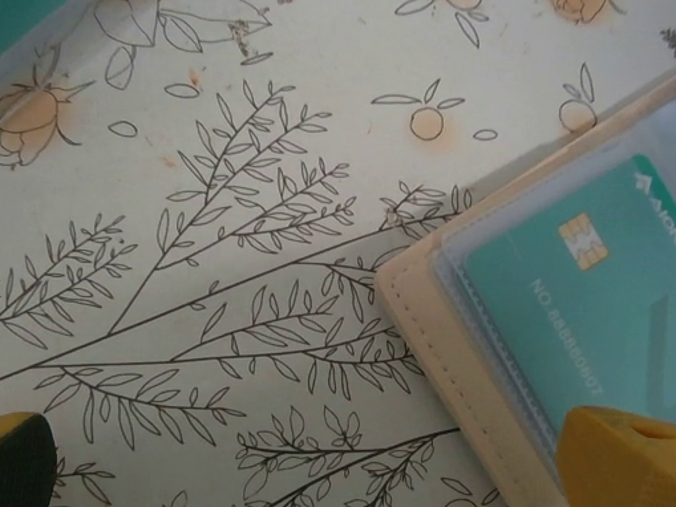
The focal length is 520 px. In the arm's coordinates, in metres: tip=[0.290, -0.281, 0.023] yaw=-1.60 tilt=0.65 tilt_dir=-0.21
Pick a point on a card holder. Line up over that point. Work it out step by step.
Card holder: pixel (660, 145)
Spot straight below the gripper: (294, 423)
Gap right in the image ~ 0.089 m
Gap up in the image ~ 0.063 m
Image right, in the arm's axes = (cos(yaw), sin(yaw)) = (cos(-1.60), sin(-1.60)) = (-0.029, -1.000)
Image up, in the arm's axes = (-sin(yaw), cos(yaw)) = (1.000, -0.029)
Move = gap right * image right + gap up * image up = 0.089 * (-0.029, -1.000) + 0.063 * (1.000, -0.029) = (0.060, -0.091) m
Target = tip + move = (0.290, -0.281) + (0.060, -0.091) = (0.350, -0.372) m
Length of the move = sqrt(0.060**2 + (-0.091)**2) = 0.109 m
Already lined up (within 0.02 m)? 0.109 >= 0.02, so no
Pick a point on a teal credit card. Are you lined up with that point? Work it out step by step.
Teal credit card: pixel (600, 291)
Spot straight below the gripper: (294, 423)
Gap right in the image ~ 0.068 m
Gap up in the image ~ 0.027 m
Image right, in the arm's axes = (cos(yaw), sin(yaw)) = (cos(-1.60), sin(-1.60)) = (-0.029, -1.000)
Image up, in the arm's axes = (-sin(yaw), cos(yaw)) = (1.000, -0.029)
Move = gap right * image right + gap up * image up = 0.068 * (-0.029, -1.000) + 0.027 * (1.000, -0.029) = (0.025, -0.069) m
Target = tip + move = (0.290, -0.281) + (0.025, -0.069) = (0.315, -0.350) m
Length of the move = sqrt(0.025**2 + (-0.069)**2) = 0.073 m
Lined up (within 0.02 m)? 0.073 >= 0.02, so no
